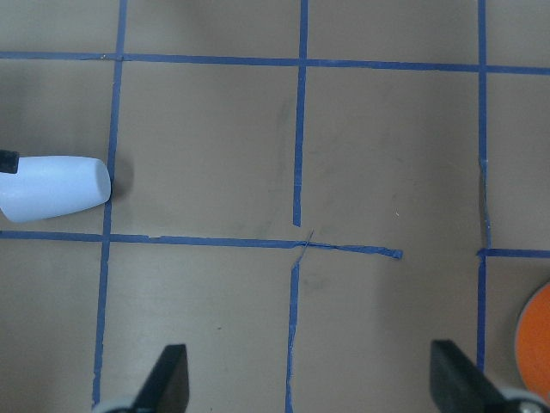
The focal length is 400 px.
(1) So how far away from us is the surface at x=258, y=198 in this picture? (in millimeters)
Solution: 513 millimeters
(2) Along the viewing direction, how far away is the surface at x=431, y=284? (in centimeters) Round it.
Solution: 50 centimeters
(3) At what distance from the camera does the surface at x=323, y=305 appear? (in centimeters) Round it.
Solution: 50 centimeters
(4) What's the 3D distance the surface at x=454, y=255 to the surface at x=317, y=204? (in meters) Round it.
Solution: 0.18 meters
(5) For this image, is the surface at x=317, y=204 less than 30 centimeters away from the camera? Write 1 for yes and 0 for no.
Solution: 0
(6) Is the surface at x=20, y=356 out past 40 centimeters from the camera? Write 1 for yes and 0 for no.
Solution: 1
